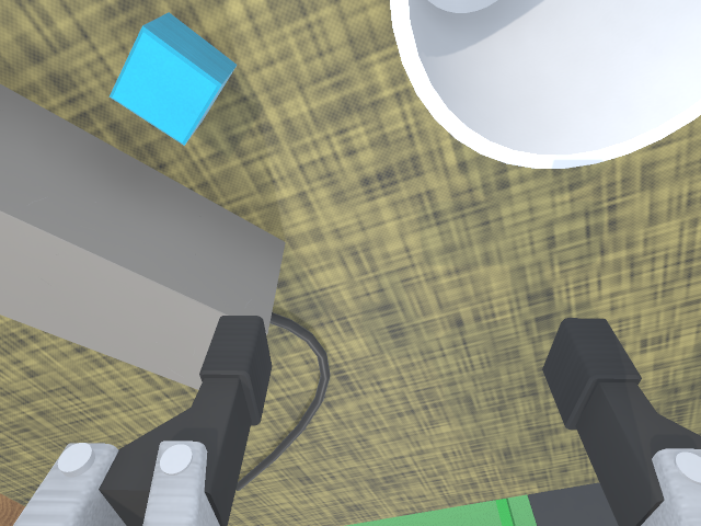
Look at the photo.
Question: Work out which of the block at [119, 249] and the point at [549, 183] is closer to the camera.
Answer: the block at [119, 249]

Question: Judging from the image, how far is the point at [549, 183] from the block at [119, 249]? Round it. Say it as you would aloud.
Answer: nineteen centimetres

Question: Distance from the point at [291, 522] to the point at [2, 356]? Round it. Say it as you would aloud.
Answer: thirty centimetres

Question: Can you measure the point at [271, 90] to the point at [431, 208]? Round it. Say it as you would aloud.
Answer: nine centimetres

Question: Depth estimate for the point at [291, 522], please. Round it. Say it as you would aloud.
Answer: forty-four centimetres

